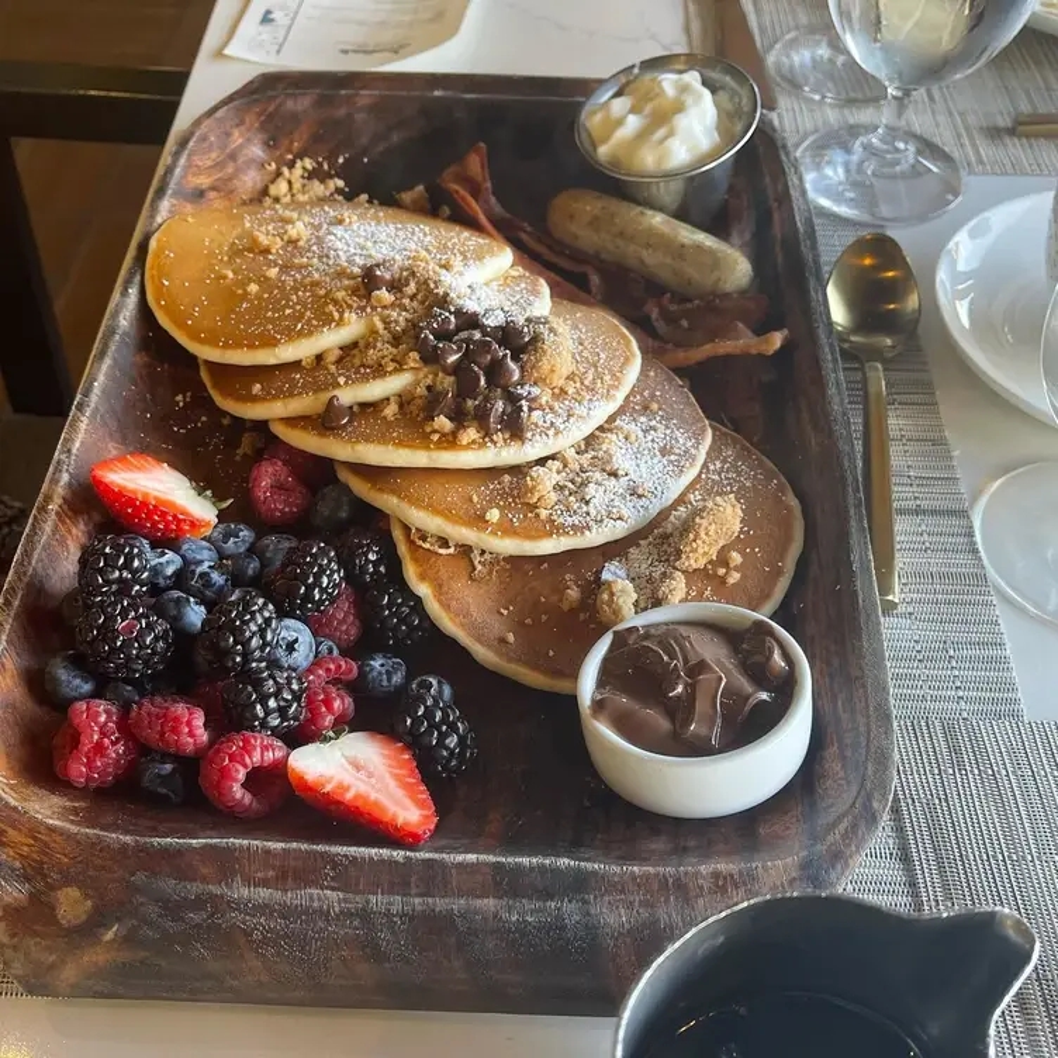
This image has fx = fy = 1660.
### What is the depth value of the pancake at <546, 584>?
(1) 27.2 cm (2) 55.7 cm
(2) 55.7 cm

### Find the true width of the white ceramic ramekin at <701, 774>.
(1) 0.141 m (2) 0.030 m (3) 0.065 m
(3) 0.065 m

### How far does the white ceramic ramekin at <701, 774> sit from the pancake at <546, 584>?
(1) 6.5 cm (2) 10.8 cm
(2) 10.8 cm

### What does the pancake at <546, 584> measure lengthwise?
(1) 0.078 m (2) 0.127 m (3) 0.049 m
(2) 0.127 m

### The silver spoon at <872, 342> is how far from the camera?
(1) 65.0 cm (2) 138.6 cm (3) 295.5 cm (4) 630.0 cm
(1) 65.0 cm

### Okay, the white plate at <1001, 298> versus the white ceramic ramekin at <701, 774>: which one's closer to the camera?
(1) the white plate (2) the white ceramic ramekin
(2) the white ceramic ramekin

